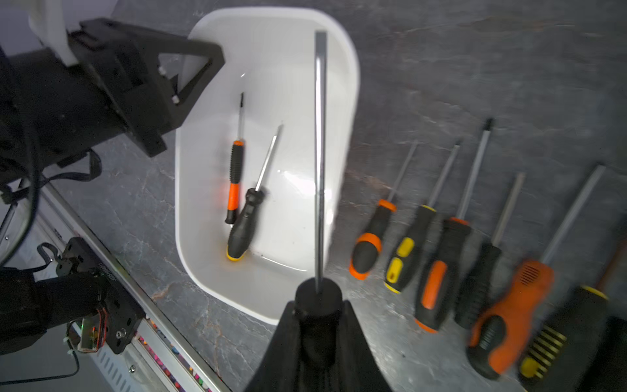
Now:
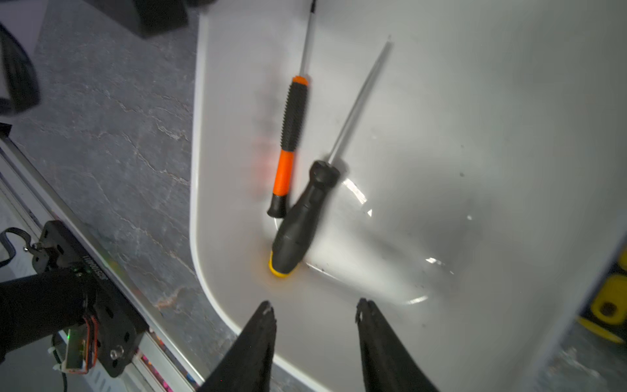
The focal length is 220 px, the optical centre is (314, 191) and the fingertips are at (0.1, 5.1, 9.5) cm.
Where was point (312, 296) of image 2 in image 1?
[252, 271]
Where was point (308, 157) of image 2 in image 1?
[246, 187]
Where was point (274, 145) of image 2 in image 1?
[226, 180]
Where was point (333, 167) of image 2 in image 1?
[260, 191]
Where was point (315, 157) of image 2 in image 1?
[249, 186]
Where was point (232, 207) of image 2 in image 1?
[202, 221]
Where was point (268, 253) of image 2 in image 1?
[225, 247]
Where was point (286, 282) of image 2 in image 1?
[238, 264]
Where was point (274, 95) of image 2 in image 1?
[224, 151]
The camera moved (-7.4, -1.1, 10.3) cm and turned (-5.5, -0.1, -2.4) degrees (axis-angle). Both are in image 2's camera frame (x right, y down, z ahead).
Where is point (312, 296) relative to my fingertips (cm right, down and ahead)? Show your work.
Same point in image 1: (252, 271)
Lens distortion: small
Corrected for the turn = (252, 271) rotated by (5.5, 0.1, 2.4) degrees = (251, 245)
Parallax in x = 251 - 312 = -61 px
Pixels from centre = 251 - 314 = -63 px
Depth = (focal length * move right - pixels from centre * move ahead) / parallax = (220 * (-7.4) - (-63) * 10.3) / (-61) = (-1628 - (-648.9)) / (-61) = -979.1 / (-61) = 16.1 cm
Right of the camera ≈ -0.1 cm
Down from the camera ≈ 7.2 cm
From the fingertips = (right, down, depth) - fingertips = (-0.1, 7.2, 16.1) - (0.1, 5.1, 9.5) = (-0.2, 2.1, 6.6) cm
Would closing now pinch that exact spot? no
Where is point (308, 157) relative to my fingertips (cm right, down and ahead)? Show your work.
Same point in image 1: (246, 187)
Lens distortion: small
Corrected for the turn = (246, 187) rotated by (5.5, 0.1, 2.4) degrees = (247, 163)
Parallax in x = 247 - 308 = -61 px
Pixels from centre = 247 - 314 = -67 px
Depth = (focal length * move right - pixels from centre * move ahead) / parallax = (220 * (-7.4) - (-67) * 10.3) / (-61) = (-1628 - (-690.1)) / (-61) = -937.9 / (-61) = 15.4 cm
Right of the camera ≈ -0.4 cm
Down from the camera ≈ -2.2 cm
From the fingertips = (right, down, depth) - fingertips = (-0.4, -2.2, 15.4) - (0.1, 5.1, 9.5) = (-0.5, -7.3, 5.9) cm
Would closing now pinch that exact spot? no
